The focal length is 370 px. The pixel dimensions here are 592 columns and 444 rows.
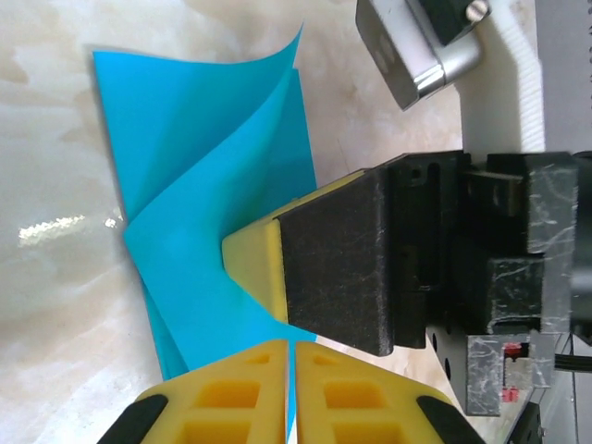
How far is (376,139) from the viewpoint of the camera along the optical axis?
0.21m

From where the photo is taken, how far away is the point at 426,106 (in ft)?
0.84

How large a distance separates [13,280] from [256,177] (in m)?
0.09

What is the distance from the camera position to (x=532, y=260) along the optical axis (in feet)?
0.25

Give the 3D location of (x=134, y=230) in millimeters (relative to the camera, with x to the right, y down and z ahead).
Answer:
(-52, 2, 122)

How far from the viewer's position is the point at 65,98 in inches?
4.29

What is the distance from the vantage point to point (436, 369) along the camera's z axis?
27.1 centimetres

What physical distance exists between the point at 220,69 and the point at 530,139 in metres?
0.11

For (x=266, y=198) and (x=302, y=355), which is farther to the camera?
(x=266, y=198)

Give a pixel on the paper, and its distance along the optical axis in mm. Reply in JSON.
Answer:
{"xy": [204, 166], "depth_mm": 138}

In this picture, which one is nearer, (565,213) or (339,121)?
(565,213)

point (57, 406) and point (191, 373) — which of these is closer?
point (191, 373)

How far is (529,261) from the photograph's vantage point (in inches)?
2.99

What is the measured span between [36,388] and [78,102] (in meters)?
0.09

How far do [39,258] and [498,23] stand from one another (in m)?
0.14

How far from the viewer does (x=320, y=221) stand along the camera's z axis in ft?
0.34

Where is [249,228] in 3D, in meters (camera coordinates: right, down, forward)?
(-0.014, 0.001, 0.121)

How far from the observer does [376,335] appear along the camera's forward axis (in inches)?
4.09
